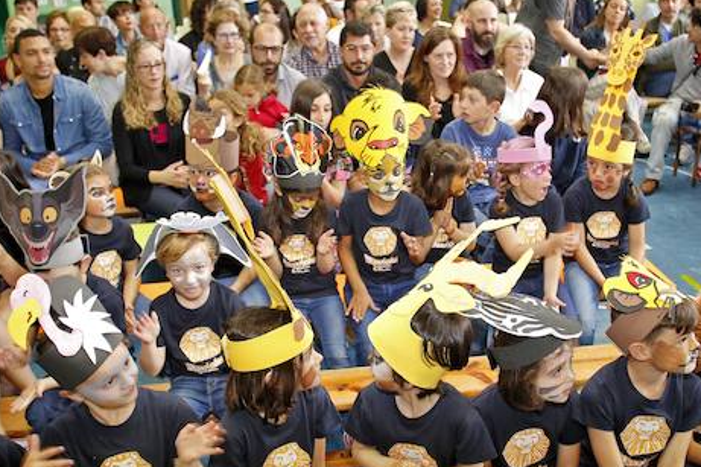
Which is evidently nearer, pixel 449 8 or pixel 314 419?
pixel 314 419

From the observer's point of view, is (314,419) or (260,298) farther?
(260,298)

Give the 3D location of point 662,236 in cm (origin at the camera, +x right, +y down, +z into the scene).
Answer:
(218, 2, 541)

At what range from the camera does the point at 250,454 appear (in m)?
2.07

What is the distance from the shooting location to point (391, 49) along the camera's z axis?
5.16 metres

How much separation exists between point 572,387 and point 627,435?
206 mm

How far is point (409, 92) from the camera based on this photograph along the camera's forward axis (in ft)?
15.3

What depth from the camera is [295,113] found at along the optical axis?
3938mm

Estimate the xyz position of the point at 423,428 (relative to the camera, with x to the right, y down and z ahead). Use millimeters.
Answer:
(199, 529, 2087)

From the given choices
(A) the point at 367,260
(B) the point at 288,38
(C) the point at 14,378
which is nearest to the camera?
(C) the point at 14,378

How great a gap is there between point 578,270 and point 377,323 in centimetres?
190

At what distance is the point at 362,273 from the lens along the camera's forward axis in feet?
11.1

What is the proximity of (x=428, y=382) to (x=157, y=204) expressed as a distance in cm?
254

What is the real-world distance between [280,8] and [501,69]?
3.21m

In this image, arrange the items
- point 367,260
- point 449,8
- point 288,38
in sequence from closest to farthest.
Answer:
point 367,260 < point 288,38 < point 449,8

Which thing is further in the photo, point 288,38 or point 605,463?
point 288,38

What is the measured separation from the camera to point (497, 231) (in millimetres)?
3496

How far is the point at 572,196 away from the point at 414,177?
740 mm

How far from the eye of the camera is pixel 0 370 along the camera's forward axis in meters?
2.89

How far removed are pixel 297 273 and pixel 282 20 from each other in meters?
3.94

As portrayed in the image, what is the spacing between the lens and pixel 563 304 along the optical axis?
3.63 m

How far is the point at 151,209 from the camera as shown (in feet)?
13.8

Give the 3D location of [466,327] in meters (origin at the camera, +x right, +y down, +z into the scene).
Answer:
(0.29, 0.24, 1.97)
